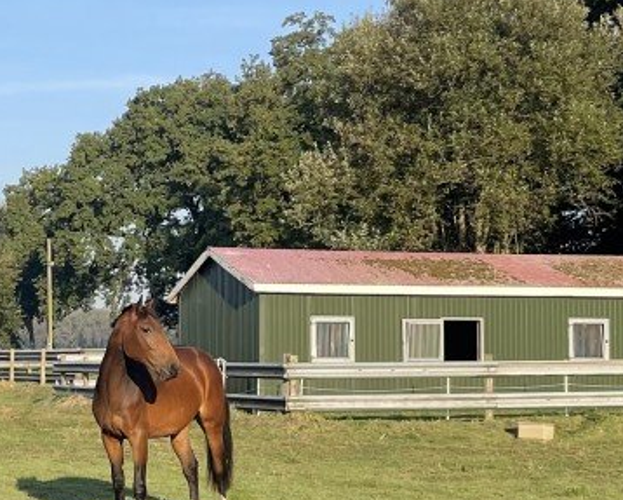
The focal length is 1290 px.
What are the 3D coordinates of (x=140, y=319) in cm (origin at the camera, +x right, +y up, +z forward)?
(-154, -63, 1174)

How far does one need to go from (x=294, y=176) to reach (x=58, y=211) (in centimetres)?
3766

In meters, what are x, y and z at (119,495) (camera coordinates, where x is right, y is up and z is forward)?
(-1.75, -2.23, 11.88)

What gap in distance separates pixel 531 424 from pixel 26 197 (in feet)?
202

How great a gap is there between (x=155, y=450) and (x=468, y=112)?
70.7ft

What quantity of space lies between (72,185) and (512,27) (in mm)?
40906

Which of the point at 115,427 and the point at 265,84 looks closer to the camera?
the point at 115,427

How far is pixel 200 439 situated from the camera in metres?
19.5

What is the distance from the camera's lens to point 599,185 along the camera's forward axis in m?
39.1

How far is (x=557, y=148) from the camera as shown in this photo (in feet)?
125

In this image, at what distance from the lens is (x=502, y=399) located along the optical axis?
23762mm

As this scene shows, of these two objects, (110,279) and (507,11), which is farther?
(110,279)

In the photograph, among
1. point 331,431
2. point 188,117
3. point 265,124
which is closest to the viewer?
point 331,431

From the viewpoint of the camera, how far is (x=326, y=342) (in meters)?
28.9

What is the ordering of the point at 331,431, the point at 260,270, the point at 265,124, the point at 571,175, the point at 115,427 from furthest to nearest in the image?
the point at 265,124 > the point at 571,175 > the point at 260,270 > the point at 331,431 > the point at 115,427

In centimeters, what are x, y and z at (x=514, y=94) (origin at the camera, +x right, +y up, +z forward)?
(612, 468, 3878)

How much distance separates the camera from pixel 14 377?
49.0 meters

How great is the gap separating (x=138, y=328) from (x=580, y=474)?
745cm

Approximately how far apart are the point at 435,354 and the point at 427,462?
1162cm

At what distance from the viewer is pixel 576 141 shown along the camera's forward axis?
125ft

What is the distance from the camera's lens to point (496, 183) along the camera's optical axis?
38541 millimetres

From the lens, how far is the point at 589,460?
18.1 metres

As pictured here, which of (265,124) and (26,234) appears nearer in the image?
(265,124)
